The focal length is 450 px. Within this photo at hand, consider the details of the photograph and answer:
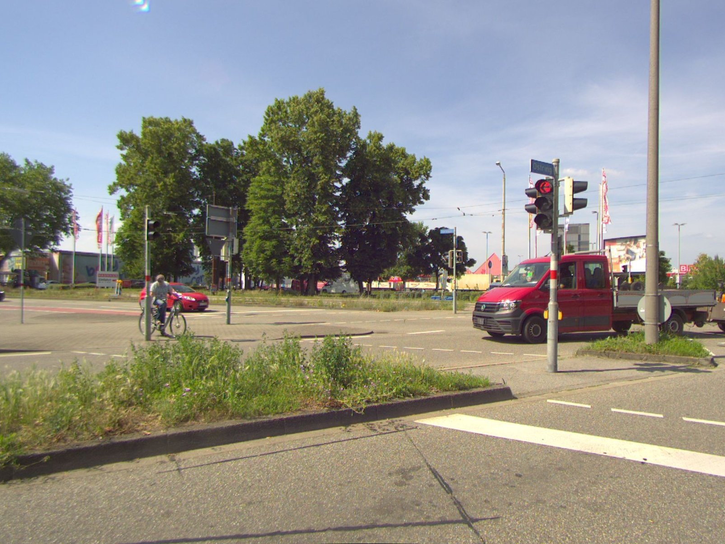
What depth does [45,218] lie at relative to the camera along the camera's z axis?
2916 inches

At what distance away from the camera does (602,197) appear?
149 feet

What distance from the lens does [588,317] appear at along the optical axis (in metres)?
11.8

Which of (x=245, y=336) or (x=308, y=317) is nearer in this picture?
(x=245, y=336)

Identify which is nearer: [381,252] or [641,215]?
[641,215]

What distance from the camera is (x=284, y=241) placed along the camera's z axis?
165ft

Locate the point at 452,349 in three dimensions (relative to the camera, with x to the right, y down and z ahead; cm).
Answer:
(203, 167, 993)

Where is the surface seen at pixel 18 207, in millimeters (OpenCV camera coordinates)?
(-52634, -9528, 69691)

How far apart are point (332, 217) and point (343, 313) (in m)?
32.3

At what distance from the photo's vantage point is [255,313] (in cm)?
2077

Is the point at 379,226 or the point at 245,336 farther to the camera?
the point at 379,226

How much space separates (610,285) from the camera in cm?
1201

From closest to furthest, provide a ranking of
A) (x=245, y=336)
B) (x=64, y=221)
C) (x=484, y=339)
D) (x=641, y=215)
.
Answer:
(x=641, y=215) < (x=484, y=339) < (x=245, y=336) < (x=64, y=221)

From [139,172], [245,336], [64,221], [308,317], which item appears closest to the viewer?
[245,336]

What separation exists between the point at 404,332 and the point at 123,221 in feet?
205

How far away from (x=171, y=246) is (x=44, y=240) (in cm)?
3083

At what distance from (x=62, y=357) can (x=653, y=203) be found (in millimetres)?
11830

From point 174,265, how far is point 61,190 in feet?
109

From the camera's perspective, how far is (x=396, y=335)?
12.8m

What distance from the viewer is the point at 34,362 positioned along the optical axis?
804cm

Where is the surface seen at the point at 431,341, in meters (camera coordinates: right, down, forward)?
(1.76, 1.69, 11.32)

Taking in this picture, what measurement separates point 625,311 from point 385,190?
1549 inches

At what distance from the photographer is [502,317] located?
461 inches
